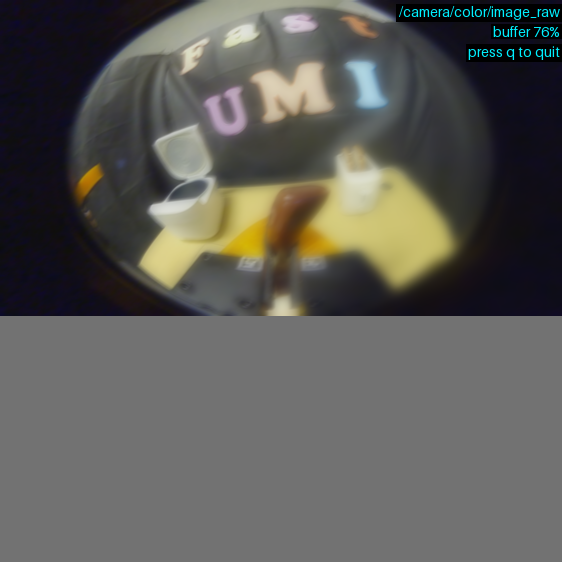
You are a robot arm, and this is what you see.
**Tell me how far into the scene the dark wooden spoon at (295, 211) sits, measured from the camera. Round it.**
3 in.

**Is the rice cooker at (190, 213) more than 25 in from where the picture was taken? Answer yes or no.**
No.

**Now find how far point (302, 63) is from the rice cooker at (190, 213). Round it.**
33 in.

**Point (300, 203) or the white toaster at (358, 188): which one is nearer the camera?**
Point (300, 203).

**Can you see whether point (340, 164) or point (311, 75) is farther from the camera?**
Point (311, 75).

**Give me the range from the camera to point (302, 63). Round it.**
21 in.

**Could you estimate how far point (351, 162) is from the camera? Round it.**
17 in.

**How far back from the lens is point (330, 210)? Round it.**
18 in.

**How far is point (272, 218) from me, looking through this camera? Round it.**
3 in.

